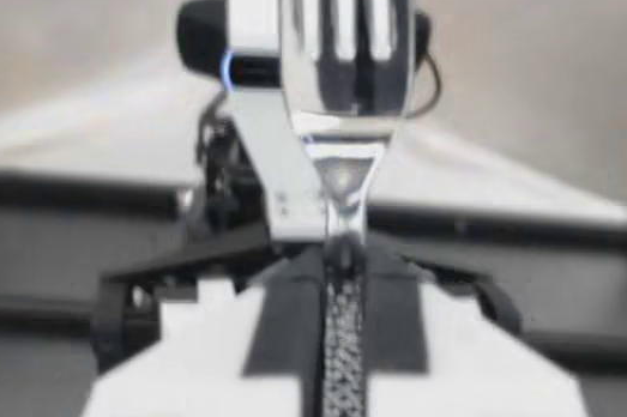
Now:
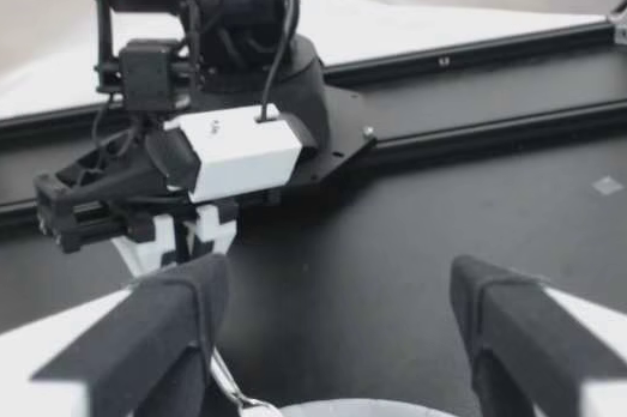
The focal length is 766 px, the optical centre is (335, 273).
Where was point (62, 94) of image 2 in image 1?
[59, 153]
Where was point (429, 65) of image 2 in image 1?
[445, 226]
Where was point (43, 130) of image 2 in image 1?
[29, 193]
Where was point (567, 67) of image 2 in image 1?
[581, 268]
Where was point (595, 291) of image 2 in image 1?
out of view
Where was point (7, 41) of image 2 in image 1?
[14, 83]
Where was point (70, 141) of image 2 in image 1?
[54, 217]
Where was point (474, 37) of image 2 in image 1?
[496, 201]
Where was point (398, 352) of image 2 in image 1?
out of view
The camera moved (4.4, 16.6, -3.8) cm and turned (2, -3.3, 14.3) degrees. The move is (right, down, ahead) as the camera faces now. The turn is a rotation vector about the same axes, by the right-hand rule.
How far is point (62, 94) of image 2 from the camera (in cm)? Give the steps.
Match in image 1: (59, 153)
Lens distortion: small
With the camera's turn undone = (59, 153) rotated by (-2, 3.3, -14.3) degrees = (91, 247)
Parallax in y = 247 − 94 = 153 px
Pixels from centre = 247 − 273 = -26 px
Depth = (focal length × move down − pixels from centre × move ahead) ÷ parallax = (766 × 16.6 − (-26) × (-3.8)) ÷ 153 = (12715.6 − 98.8) ÷ 153 = 12616.8 ÷ 153 = 82.5 cm
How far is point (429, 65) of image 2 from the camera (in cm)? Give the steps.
Match in image 1: (445, 226)
Lens distortion: small
With the camera's turn undone = (445, 226) rotated by (-2, 3.3, -14.3) degrees = (478, 221)
Parallax in y = 221 − 65 = 156 px
Pixels from centre = 221 − 273 = -52 px
Depth = (focal length × move down − pixels from centre × move ahead) ÷ parallax = (766 × 16.6 − (-52) × (-3.8)) ÷ 156 = (12715.6 − 197.6) ÷ 156 = 12518 ÷ 156 = 80.2 cm
